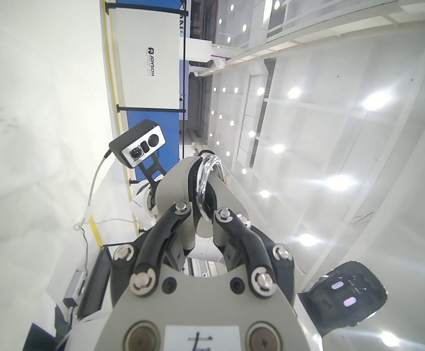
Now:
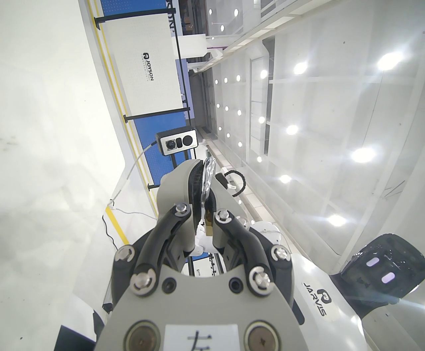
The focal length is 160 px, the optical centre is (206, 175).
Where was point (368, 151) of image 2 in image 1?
[344, 180]
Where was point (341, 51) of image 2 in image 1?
[334, 84]
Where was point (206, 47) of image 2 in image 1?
[211, 54]
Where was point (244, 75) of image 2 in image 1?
[242, 88]
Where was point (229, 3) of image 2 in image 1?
[239, 17]
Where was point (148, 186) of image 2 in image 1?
[130, 183]
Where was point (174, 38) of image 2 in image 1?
[182, 38]
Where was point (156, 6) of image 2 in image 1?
[170, 5]
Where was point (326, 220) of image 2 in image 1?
[298, 238]
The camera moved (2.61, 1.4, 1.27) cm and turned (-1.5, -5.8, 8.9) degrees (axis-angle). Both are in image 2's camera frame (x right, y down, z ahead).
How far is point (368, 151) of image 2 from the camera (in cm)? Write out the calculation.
Match in image 1: (344, 180)
Lens distortion: too large to triangulate
Depth ≈ 335.1 cm
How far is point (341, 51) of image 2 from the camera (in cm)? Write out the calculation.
Match in image 1: (334, 84)
Lens distortion: too large to triangulate
Depth ≈ 328.1 cm
